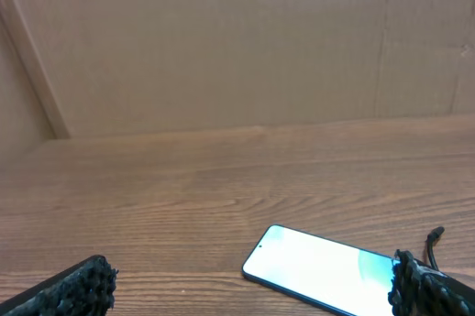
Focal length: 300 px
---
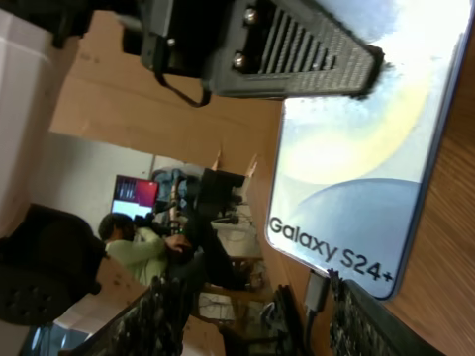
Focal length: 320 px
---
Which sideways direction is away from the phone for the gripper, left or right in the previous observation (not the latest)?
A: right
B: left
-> B
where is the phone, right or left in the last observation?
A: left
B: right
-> B
